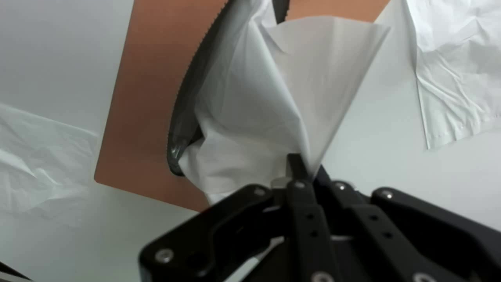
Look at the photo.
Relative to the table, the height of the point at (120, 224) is 0.0 inches.
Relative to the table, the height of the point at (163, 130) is 5.0 inches.
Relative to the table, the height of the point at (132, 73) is 5.1 inches.
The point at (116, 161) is 5.0 inches above the table.
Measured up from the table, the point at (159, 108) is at 5.0 inches.
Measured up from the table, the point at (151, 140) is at 5.0 inches.
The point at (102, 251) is 0.0 inches above the table.
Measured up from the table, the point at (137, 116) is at 5.0 inches.
